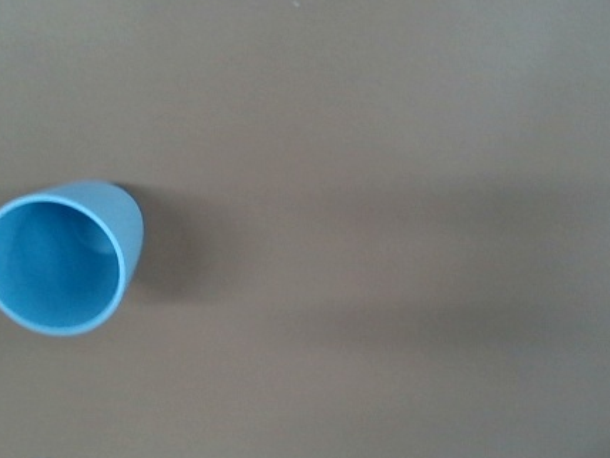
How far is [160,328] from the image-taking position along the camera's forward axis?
407mm

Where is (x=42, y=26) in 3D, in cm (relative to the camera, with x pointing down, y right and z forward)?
(-12.9, -16.8, 34.9)

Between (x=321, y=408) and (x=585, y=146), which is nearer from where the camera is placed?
(x=585, y=146)

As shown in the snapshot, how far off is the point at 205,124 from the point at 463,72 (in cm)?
17.1

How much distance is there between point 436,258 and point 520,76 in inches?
5.18

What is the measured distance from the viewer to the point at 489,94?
0.38 m

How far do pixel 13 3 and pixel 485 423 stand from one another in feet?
1.50

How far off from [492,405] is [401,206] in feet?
0.60

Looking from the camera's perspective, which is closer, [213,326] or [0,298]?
[0,298]

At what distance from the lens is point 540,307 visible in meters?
0.42

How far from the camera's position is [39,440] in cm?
42.5

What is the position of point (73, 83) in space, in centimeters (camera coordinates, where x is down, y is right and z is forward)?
(-9.5, -15.3, 35.9)

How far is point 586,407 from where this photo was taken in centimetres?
44.8

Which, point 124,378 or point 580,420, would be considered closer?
point 124,378

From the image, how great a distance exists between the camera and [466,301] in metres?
0.42

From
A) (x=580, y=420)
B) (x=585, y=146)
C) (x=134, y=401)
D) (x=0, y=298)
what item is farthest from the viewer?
(x=580, y=420)

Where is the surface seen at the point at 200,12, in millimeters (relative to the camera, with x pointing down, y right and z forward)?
(-136, -67, 354)

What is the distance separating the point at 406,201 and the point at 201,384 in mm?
208

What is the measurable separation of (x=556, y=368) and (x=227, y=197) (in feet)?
0.94

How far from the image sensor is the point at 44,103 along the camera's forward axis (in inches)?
14.19

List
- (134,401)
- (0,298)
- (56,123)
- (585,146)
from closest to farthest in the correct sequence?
(0,298), (56,123), (585,146), (134,401)

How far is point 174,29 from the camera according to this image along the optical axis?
0.35 m

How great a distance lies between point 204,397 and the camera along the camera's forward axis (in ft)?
1.39
